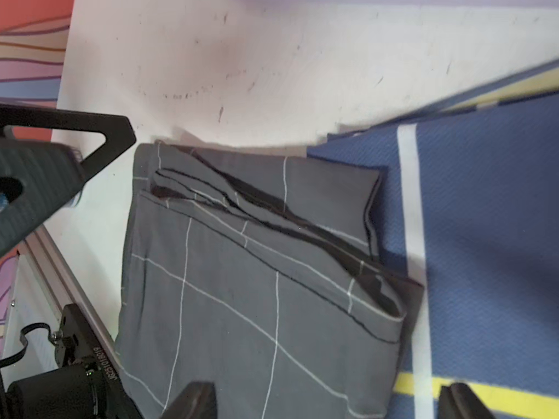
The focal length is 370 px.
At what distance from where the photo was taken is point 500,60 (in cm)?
13.8

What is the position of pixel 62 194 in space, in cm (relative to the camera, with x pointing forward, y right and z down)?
(14.0, -7.3, -0.5)

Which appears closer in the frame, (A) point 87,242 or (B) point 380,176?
(B) point 380,176

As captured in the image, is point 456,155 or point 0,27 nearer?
point 456,155

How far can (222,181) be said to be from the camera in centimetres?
25.3

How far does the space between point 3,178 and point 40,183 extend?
0.018 metres

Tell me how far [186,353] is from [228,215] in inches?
4.35

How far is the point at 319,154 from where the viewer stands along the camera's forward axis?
0.196 meters

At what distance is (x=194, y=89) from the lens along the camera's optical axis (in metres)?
0.295

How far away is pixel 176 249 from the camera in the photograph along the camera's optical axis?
0.300 metres

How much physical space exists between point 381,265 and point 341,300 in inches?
1.06

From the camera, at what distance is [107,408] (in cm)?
36.6

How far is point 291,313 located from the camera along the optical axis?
209mm

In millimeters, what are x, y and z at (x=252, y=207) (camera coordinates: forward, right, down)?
(226, -15, -1)

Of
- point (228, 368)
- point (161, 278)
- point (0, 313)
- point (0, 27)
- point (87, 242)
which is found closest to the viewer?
point (228, 368)

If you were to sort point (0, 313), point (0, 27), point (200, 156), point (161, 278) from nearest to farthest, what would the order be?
point (200, 156) → point (161, 278) → point (0, 27) → point (0, 313)

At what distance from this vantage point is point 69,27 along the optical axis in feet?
1.573

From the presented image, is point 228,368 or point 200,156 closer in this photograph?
point 228,368

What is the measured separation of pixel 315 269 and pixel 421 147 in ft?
0.254

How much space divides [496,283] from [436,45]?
0.334 feet

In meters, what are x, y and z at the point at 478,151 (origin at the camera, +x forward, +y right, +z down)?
(0.138, 0.081, -0.022)

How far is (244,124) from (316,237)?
10.0 centimetres

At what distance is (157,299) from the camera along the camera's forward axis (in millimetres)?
320
